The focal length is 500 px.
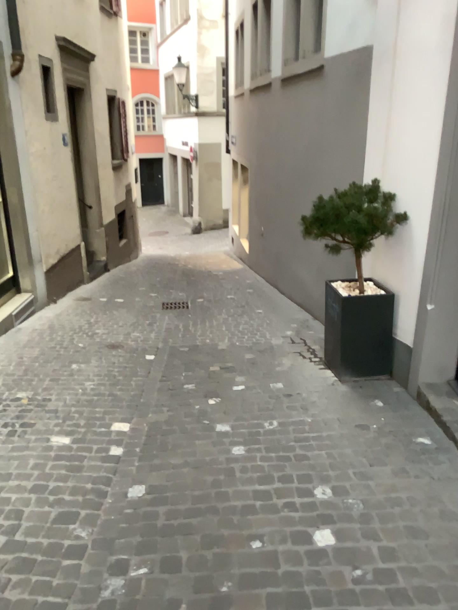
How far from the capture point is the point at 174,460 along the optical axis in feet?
9.43

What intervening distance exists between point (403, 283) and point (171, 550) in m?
2.45

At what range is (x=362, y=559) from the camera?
80.7 inches

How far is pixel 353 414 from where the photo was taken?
336 centimetres

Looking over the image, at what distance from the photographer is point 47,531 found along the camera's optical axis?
2.27 m

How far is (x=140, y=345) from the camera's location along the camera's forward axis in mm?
4977

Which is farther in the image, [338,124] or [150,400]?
[338,124]

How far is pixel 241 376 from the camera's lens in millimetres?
4164

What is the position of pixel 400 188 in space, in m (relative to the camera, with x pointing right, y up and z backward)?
(1.26, 0.85, -3.71)

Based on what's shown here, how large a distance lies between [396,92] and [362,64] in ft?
2.59

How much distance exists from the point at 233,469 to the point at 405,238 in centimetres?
204

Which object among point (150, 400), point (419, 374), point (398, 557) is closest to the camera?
point (398, 557)

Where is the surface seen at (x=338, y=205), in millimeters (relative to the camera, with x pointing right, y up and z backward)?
(822, 743, -3812)

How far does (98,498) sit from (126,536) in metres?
0.34

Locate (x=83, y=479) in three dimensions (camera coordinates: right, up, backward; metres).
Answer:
(-0.78, -0.93, -2.67)

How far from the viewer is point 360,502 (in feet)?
7.91

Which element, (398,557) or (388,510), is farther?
(388,510)

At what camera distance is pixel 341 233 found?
3766 mm

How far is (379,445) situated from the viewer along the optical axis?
293 centimetres

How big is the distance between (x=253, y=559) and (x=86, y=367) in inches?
106

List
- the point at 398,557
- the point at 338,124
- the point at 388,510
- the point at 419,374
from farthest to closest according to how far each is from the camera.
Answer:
the point at 338,124 → the point at 419,374 → the point at 388,510 → the point at 398,557

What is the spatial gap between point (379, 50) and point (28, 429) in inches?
149
